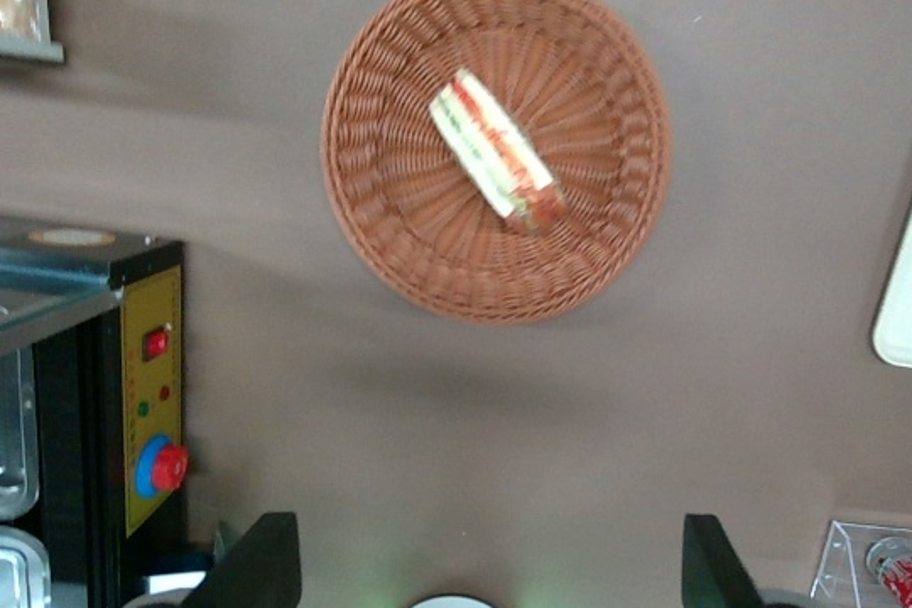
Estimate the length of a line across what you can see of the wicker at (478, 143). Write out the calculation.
Physical size ≈ 29.0 cm
Edge pixels: (323, 143), (669, 143)
Size in pixels = 669 - 323 = 346 px
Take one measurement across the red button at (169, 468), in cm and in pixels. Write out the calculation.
Physical size ≈ 4.2 cm
Edge pixels: (164, 490), (175, 445)
Size in pixels = √((175 - 164)² + (490 - 445)²) = 46 px
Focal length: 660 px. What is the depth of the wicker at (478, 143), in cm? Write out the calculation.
Depth = focal length · physical size / size in pixels = 660 · 29.0 / 346 = 55.3 cm
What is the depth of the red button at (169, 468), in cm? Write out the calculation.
Depth = focal length · physical size / size in pixels = 660 · 4.2 / 46 = 60.3 cm
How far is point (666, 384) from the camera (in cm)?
67.0
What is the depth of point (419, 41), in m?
0.56
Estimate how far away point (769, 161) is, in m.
0.61
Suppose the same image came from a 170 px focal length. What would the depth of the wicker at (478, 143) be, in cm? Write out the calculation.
Depth = focal length · physical size / size in pixels = 170 · 29.0 / 346 = 14.2 cm
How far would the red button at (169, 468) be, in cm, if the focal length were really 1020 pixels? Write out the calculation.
Depth = focal length · physical size / size in pixels = 1020 · 4.2 / 46 = 93.1 cm
